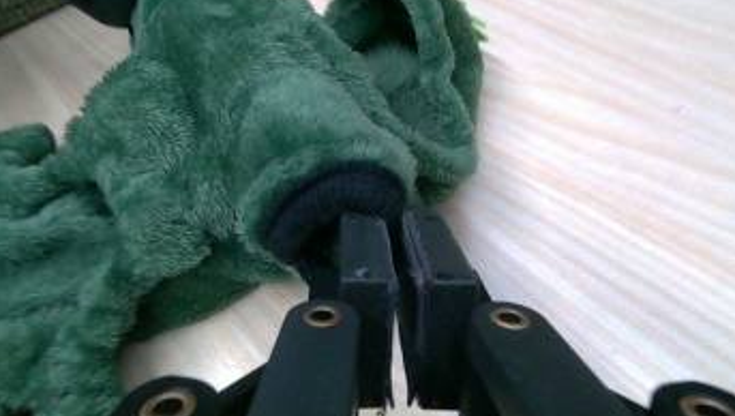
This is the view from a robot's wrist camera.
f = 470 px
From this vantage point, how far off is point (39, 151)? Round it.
approximately 8 inches
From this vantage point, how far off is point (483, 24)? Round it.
approximately 10 inches
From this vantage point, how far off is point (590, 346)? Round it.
approximately 6 inches
